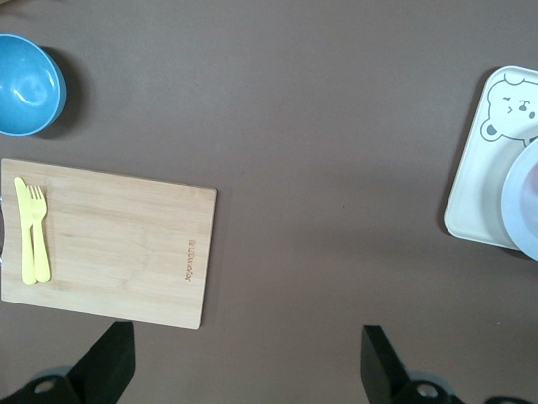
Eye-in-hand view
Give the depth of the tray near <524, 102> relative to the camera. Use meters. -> 0.573m
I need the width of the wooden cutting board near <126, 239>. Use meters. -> 0.324m
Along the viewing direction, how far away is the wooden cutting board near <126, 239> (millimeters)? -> 608mm
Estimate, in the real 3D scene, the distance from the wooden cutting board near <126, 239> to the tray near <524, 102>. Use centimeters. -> 64.4cm
